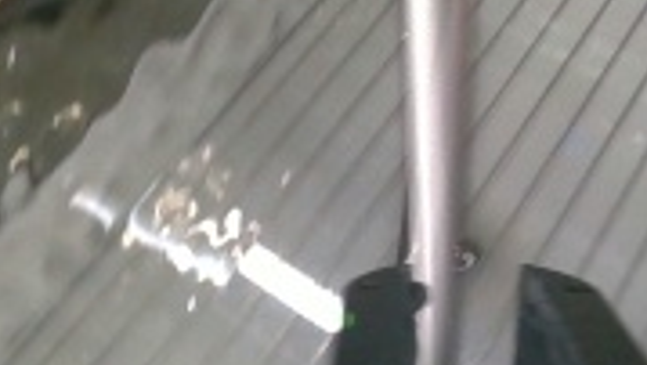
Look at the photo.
Q1. Check whether the distance from the camera to the metal utensil at (x=428, y=110) is below 10 centimeters.
A1. no

Q2. Depth estimate for the spot at pixel (x=135, y=341), please. No need to be exact. Reply in plain English.
A2. The spot at pixel (x=135, y=341) lies at roughly 18 centimeters from the camera.

Q3. Let me know whether the spot at pixel (x=77, y=149) is farther from the camera than 10 centimeters.
A3. yes

Q4. The spot at pixel (x=215, y=345) closer than the spot at pixel (x=247, y=59)?
A4. yes

Q5. how far is it the metal utensil at (x=428, y=110) to the spot at pixel (x=247, y=59)
No need to be exact. Reply in plain English.
A5. The distance separating the metal utensil at (x=428, y=110) and the spot at pixel (x=247, y=59) is roughly 5 centimeters.

Q6. How far is the spot at pixel (x=522, y=215) to the spot at pixel (x=645, y=12)? No need to be exact. Reply in plain English.
A6. Measured point to point, the spot at pixel (x=522, y=215) and the spot at pixel (x=645, y=12) are 8 centimeters apart.

Q7. Depth comparison between the spot at pixel (x=645, y=12) and the spot at pixel (x=1, y=95): which is farther? Reply in plain English.
A7. Comparing how far the spot at pixel (x=645, y=12) and the spot at pixel (x=1, y=95) are from the camera, the farther is the spot at pixel (x=645, y=12).

Q8. I need to know if the spot at pixel (x=522, y=215) is closer than 40 centimeters to the camera.
A8. yes

